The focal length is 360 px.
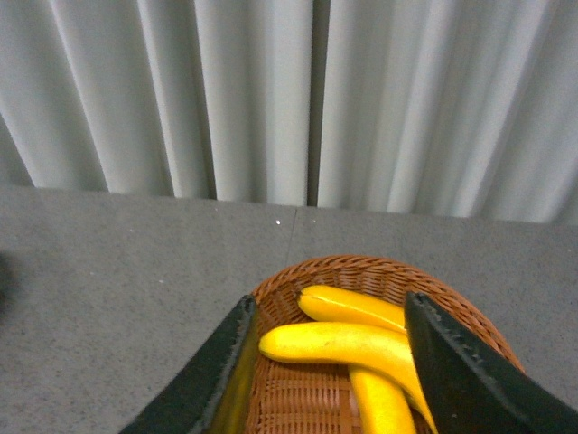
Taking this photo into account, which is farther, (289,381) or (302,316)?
(302,316)

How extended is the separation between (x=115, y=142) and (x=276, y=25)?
328mm

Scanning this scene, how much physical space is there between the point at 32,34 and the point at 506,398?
0.704 metres

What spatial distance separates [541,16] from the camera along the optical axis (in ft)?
1.362

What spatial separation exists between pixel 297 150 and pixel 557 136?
380 millimetres

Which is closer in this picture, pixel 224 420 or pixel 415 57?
pixel 224 420

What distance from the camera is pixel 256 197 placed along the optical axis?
25.78 inches

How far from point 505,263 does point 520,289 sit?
0.054m

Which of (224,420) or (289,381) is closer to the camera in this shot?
(224,420)

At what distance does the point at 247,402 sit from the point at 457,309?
0.311m

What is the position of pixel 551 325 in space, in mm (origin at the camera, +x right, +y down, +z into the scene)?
(304, 120, 413)

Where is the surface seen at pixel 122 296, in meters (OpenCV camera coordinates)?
(-0.207, 0.092, 0.442)

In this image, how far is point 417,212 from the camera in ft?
2.037

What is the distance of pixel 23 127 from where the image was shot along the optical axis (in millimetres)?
599

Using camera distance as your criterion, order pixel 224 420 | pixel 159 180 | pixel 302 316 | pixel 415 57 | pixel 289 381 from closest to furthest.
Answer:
1. pixel 224 420
2. pixel 289 381
3. pixel 302 316
4. pixel 415 57
5. pixel 159 180

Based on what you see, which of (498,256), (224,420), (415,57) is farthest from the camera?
(498,256)

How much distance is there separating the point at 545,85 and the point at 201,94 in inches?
19.39

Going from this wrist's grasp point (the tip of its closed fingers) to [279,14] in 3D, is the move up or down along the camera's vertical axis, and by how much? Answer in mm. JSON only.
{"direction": "up", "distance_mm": 295}

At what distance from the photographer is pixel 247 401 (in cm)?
8.8

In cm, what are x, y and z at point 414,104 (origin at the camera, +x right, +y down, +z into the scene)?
(17.4, -16.3, 49.9)

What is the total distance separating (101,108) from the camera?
1.850 ft

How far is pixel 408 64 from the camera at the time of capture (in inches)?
18.92

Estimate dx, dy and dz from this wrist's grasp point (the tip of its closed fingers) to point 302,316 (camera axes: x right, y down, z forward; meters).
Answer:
(0.006, 0.082, 0.295)

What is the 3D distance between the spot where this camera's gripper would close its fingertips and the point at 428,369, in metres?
0.032

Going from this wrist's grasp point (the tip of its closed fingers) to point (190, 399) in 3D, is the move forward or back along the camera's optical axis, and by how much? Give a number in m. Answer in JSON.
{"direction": "back", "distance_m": 0.038}

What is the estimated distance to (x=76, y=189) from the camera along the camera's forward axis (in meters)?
0.680

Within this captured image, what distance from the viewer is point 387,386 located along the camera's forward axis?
0.296 m
